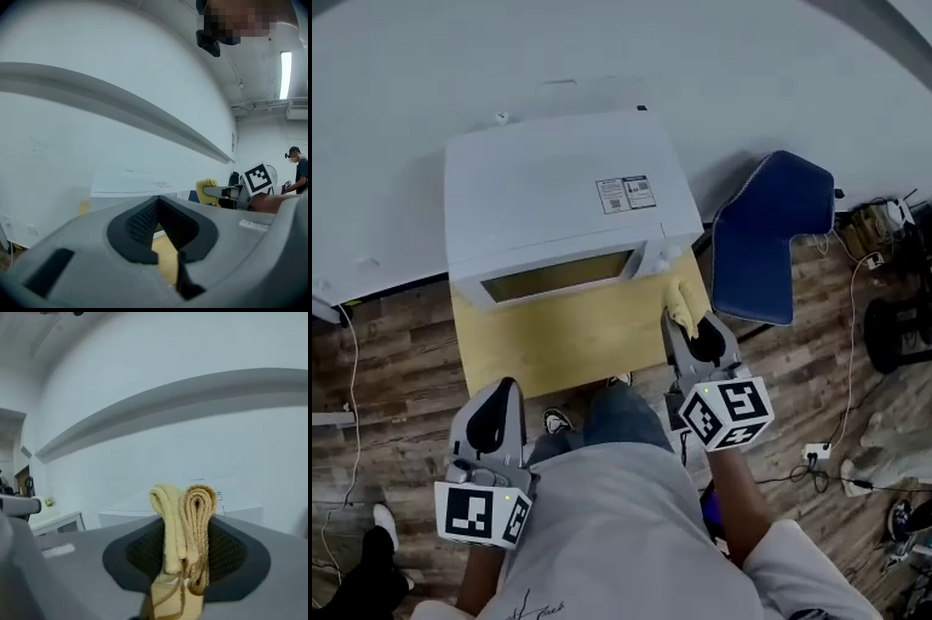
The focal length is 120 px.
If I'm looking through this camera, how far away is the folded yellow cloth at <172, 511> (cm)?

8.2 cm

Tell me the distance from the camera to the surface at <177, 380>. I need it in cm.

47.6 cm

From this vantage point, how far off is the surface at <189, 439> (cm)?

62.6 cm

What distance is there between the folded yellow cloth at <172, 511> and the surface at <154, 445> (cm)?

67.2 cm

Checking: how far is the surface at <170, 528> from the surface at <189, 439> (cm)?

60.9 cm

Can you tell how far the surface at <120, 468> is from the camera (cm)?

86.9 cm

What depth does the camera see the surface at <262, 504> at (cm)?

45.0 cm

